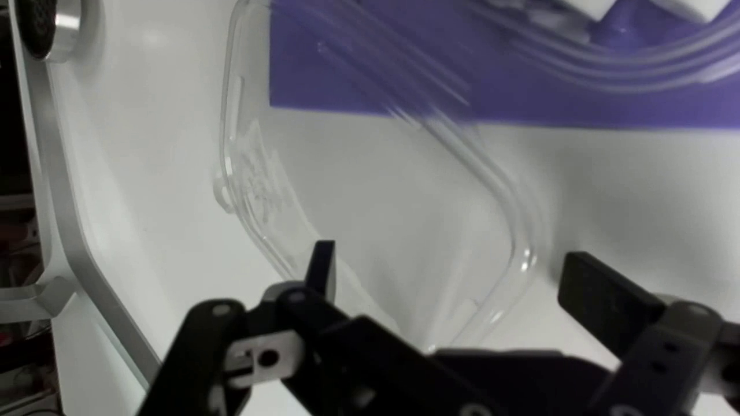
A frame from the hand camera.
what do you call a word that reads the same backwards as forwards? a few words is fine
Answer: a palindrome
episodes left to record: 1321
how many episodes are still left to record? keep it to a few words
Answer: 1321 episodes
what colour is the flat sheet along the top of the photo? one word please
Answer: purple
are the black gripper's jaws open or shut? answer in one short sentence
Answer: the jaws are open.
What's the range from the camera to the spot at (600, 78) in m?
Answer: 0.15 m
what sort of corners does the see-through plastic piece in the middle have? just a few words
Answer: rounded corners
